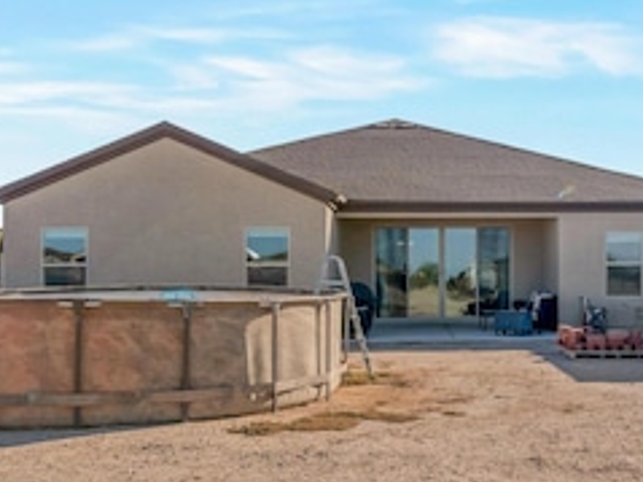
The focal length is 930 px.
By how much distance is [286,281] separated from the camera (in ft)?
61.7

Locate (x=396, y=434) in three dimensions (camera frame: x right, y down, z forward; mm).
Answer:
(773, 1950, 9260)

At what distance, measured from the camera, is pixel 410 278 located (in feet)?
74.1

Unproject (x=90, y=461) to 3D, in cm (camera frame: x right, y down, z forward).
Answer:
(-200, 196, 852)

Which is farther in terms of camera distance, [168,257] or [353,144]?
[353,144]

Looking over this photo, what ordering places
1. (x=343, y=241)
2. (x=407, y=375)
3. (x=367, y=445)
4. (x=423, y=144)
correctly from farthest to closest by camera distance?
(x=423, y=144), (x=343, y=241), (x=407, y=375), (x=367, y=445)

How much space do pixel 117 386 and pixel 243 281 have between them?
883cm

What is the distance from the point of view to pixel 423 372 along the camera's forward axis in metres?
14.0

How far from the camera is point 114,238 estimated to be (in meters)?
19.3

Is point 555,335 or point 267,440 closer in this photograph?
point 267,440

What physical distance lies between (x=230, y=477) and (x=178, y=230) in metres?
11.8

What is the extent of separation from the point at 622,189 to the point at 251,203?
8.86 meters

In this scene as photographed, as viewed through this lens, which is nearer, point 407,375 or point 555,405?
point 555,405

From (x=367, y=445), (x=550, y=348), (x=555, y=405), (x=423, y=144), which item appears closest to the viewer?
(x=367, y=445)

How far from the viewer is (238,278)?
18963 millimetres

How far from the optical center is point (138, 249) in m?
19.2

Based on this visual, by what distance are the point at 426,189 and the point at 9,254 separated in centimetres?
883

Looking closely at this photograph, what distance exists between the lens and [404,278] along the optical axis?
22.6 meters

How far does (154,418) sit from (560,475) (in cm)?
468

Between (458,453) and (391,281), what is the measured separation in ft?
47.5

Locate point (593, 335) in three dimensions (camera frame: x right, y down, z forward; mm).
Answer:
(4667, 1621, 15414)

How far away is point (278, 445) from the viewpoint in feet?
29.3

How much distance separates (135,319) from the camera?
33.5 feet
